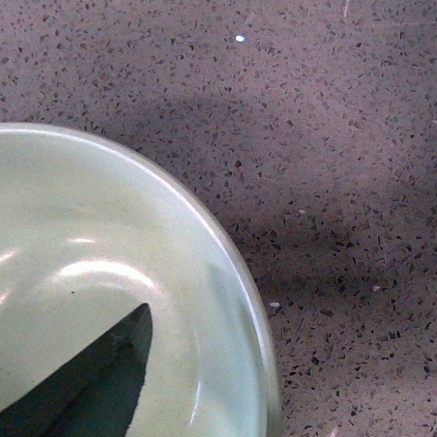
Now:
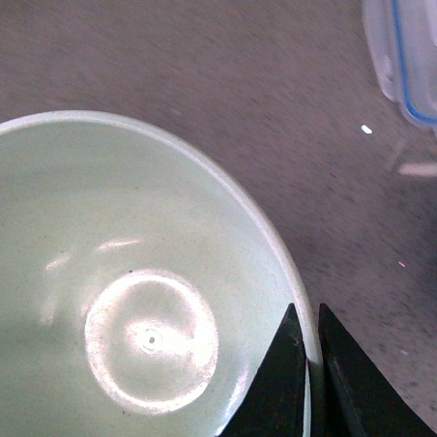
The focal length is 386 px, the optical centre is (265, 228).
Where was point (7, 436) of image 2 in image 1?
out of view
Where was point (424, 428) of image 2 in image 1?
on the gripper
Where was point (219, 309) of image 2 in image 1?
moved
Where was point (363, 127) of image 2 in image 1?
out of view
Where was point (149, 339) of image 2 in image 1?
out of view
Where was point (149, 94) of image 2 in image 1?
out of view
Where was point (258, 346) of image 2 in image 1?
moved
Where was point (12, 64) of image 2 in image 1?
out of view
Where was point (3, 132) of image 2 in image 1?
moved
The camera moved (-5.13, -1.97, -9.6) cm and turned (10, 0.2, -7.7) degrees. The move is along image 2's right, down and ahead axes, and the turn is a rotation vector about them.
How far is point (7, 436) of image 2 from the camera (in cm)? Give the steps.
Match in image 1: out of view, so can't triangulate
Depth by eye ≈ 13.2 cm
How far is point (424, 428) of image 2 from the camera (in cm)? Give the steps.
Match in image 1: it moves with the camera, so can't triangulate
Depth by eye ≈ 6.2 cm
